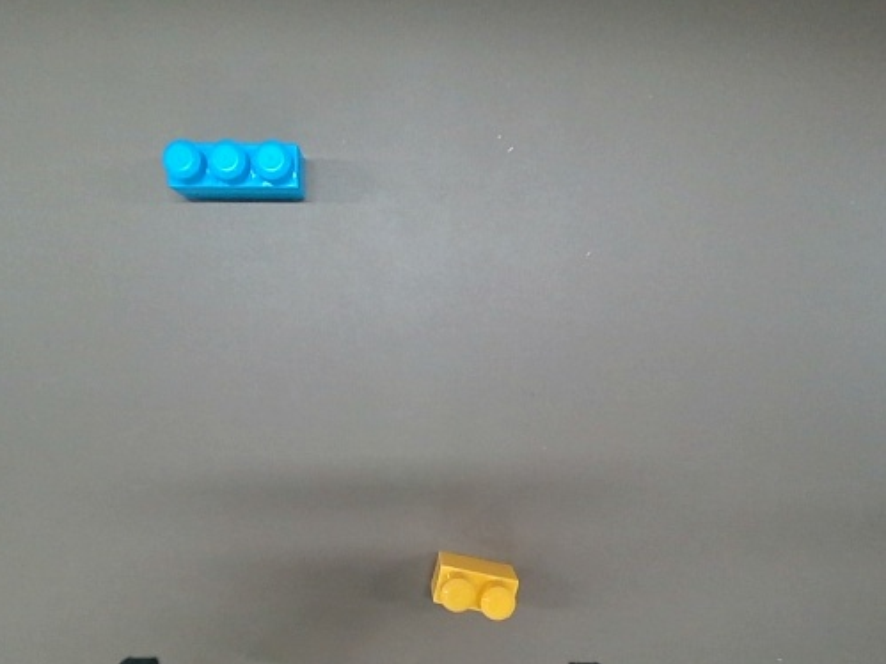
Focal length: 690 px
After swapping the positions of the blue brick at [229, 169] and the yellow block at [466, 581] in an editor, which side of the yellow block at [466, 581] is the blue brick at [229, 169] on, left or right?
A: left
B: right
B
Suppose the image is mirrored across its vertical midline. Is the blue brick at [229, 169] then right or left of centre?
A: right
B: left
A
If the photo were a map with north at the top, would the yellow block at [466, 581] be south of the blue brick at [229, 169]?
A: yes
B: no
A
